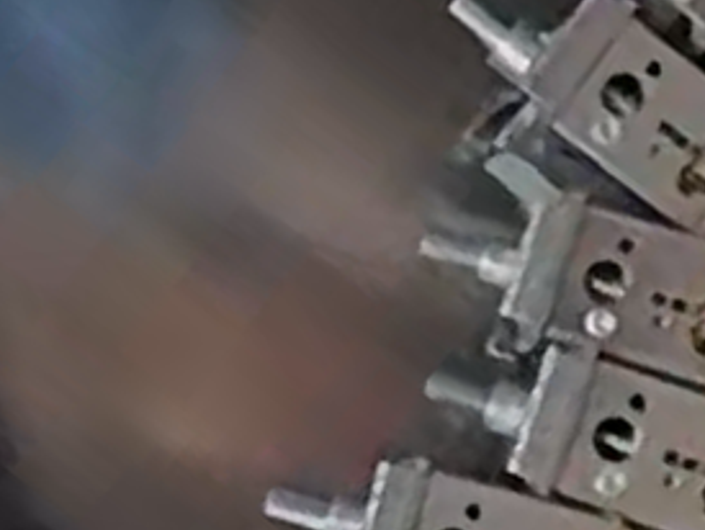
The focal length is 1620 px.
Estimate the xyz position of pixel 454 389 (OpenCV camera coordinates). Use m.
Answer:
(0.017, 0.021, 0.268)

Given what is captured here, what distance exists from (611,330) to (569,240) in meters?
0.015

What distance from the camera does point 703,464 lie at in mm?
248

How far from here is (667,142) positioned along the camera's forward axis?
264 millimetres

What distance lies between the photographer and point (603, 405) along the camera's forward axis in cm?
25.0

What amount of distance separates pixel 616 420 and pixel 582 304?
19 millimetres

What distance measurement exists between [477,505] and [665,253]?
49 millimetres

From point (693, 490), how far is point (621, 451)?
1.2cm

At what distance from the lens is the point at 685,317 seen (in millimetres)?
255

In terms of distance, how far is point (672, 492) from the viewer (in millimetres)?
247

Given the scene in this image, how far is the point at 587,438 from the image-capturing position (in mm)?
249

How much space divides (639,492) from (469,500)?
0.085 feet

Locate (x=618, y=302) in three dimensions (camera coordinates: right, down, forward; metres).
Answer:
(0.041, 0.006, 0.255)

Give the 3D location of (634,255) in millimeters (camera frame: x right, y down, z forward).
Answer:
(43, -1, 256)

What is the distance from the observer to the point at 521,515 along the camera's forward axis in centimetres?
24.3

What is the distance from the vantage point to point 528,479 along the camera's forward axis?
24.6 cm

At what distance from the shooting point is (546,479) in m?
0.247
